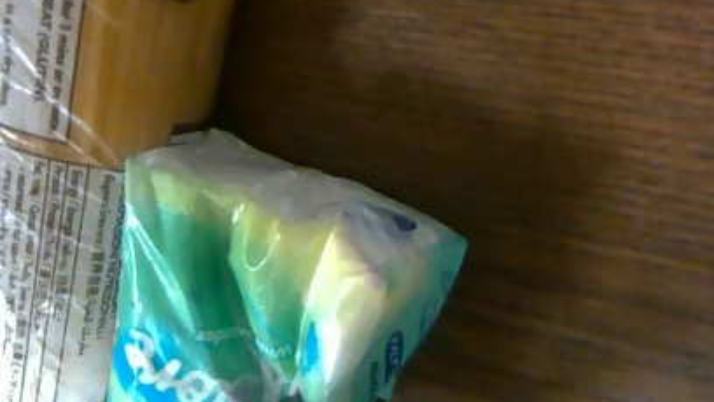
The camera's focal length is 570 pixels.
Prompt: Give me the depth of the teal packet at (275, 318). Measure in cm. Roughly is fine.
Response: 8

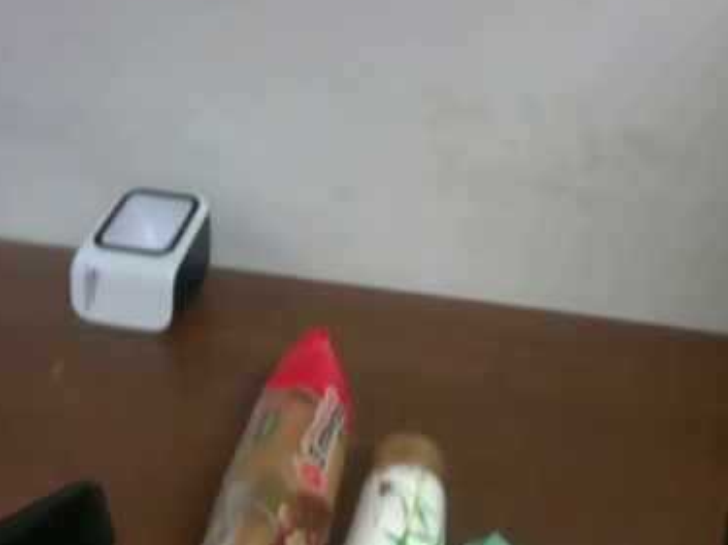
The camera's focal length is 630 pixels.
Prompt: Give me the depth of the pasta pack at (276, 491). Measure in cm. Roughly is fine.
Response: 32

